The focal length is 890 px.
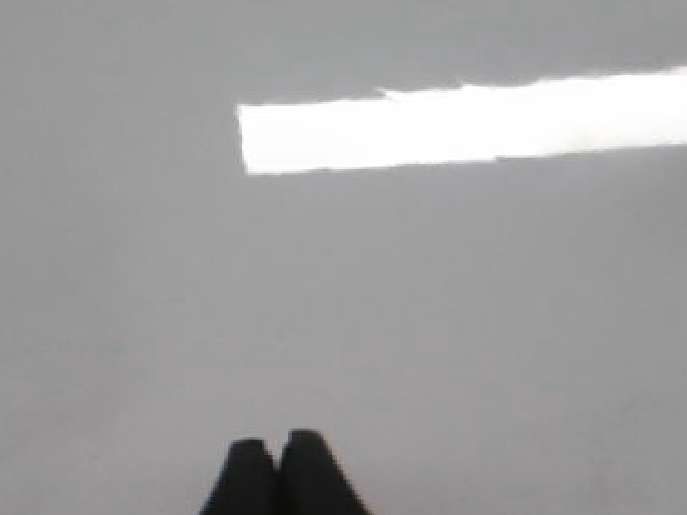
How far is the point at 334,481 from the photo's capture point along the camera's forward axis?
100 mm

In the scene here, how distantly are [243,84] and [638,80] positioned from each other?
124 millimetres

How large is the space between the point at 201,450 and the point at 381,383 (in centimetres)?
5.6

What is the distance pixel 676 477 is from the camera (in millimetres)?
244

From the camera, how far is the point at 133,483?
25.4 cm

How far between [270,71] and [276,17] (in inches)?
0.82

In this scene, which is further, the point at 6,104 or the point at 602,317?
the point at 6,104

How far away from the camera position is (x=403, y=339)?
0.262 m

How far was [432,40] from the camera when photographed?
0.964 feet

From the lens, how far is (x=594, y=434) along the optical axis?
0.818 ft

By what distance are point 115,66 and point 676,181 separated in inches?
7.20

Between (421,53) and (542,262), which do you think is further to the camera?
(421,53)

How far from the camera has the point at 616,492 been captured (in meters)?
0.244

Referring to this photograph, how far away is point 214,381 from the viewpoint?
262mm

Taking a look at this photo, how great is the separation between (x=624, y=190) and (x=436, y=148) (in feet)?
0.185

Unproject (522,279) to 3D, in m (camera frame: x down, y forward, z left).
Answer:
(0.006, 0.265, -0.052)

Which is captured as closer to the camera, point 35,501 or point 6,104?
point 35,501

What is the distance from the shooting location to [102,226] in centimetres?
28.2

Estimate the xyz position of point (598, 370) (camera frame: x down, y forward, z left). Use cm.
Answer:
(3.1, 25.5, -7.1)

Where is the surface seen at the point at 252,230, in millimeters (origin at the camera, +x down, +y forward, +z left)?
(-9, 277, 29)

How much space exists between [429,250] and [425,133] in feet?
0.128
